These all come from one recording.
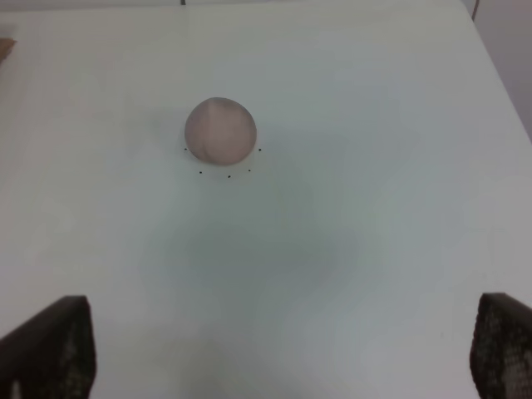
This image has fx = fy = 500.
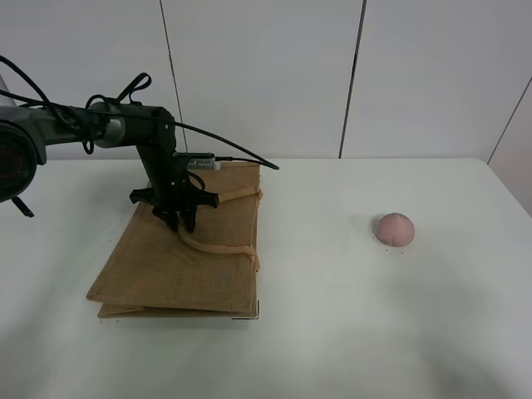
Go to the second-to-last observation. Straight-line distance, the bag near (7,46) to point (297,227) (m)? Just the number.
0.41
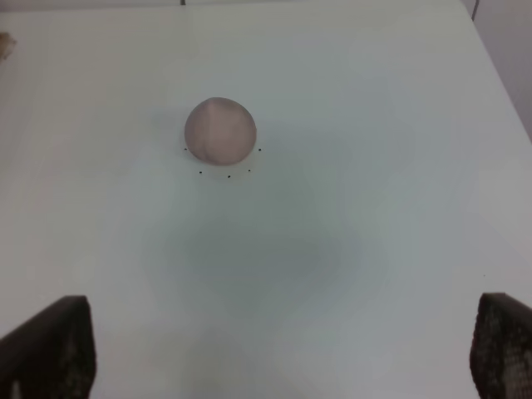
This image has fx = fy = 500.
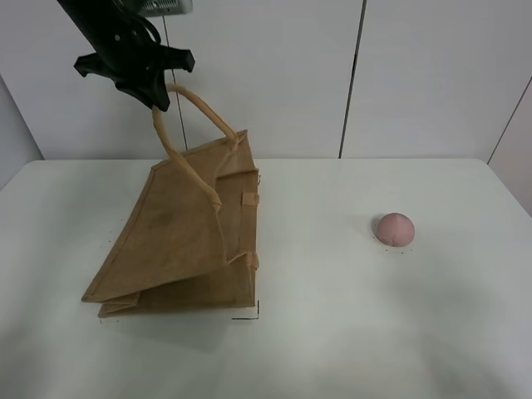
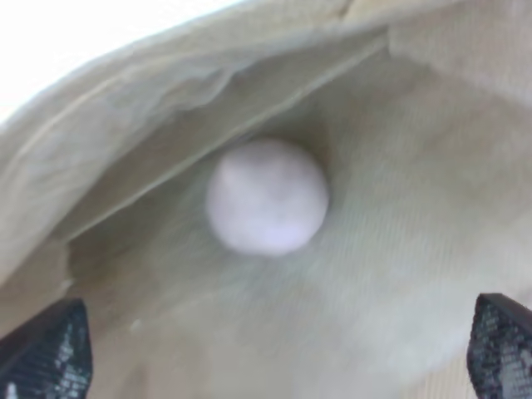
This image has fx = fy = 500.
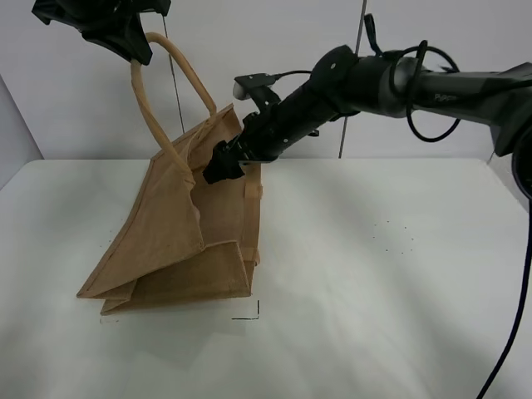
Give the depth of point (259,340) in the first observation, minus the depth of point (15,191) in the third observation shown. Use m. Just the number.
-0.09
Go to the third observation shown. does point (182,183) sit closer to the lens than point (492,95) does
Yes.
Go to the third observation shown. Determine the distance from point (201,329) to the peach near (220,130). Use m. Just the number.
0.18
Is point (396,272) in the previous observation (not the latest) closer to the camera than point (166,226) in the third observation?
Yes.
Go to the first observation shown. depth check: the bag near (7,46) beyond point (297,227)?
Yes.
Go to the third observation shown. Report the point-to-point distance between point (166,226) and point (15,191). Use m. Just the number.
0.14
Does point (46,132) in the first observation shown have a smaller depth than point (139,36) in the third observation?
Yes.
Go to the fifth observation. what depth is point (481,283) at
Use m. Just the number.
0.23
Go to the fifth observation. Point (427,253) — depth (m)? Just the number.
0.24
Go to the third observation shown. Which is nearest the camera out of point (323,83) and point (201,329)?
point (201,329)
